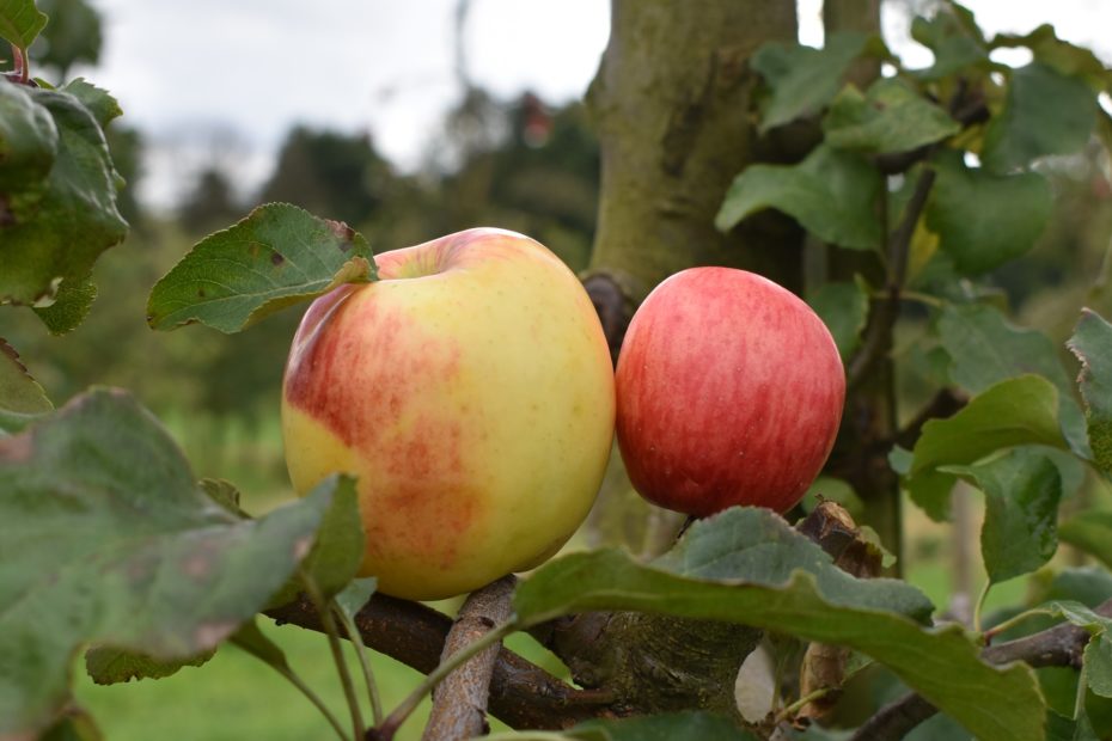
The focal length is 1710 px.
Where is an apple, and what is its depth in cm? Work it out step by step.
Position in the image: (454, 408)
Edge pixels: (440, 598), (465, 232)
Apparent size = sqrt((465 - 440)^2 + (598 - 232)^2) = 367 px
Actual size ≈ 8.6 cm
Depth = focal length * actual size / apparent size = 1710 * 8.6 / 367 = 40.1 cm
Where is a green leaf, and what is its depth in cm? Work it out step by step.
Position in the image: (260, 270)
Edge pixels: (147, 306), (362, 237)
Apparent size = sqrt((362 - 147)^2 + (306 - 237)^2) = 226 px
Actual size ≈ 5.5 cm
Depth = focal length * actual size / apparent size = 1710 * 5.5 / 226 = 41.6 cm
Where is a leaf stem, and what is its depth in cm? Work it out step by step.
Position in the image: (361, 662)
Edge pixels: (333, 600), (382, 721)
Apparent size = sqrt((382 - 333)^2 + (721 - 600)^2) = 131 px
Actual size ≈ 2.8 cm
Depth = focal length * actual size / apparent size = 1710 * 2.8 / 131 = 36.5 cm
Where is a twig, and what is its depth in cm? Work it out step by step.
Position in the image: (427, 642)
Edge pixels: (298, 596), (611, 716)
Apparent size = sqrt((611 - 298)^2 + (716 - 596)^2) = 335 px
Actual size ≈ 7.9 cm
Depth = focal length * actual size / apparent size = 1710 * 7.9 / 335 = 40.3 cm
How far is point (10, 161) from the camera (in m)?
0.353
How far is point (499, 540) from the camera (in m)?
0.404
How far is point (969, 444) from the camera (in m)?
0.502
